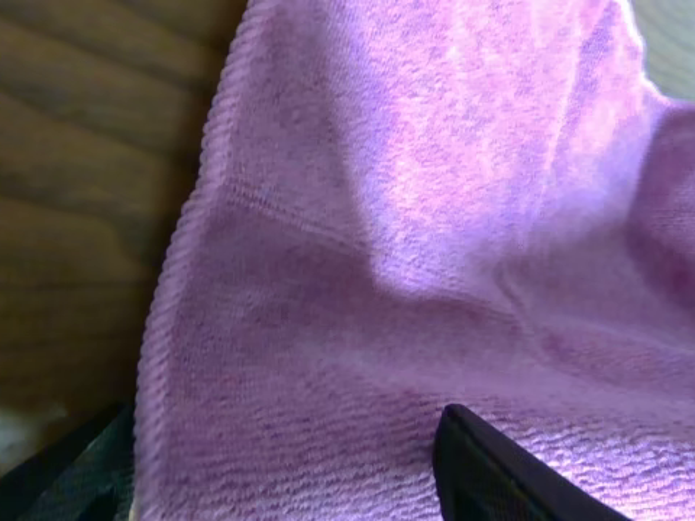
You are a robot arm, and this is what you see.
If the hand keeps moving straight where it points, how far until the fingertips are level with the purple cloth seen at <451, 239> (meters)? Answer: 0.066 m
Is the purple cloth seen at <451, 239> left or right of the robot hand? Answer: right
Looking through the gripper camera, what's the vertical distance between the gripper's aim line and the purple cloth seen at <451, 239> (meters)? Answer: up by 0.013 m
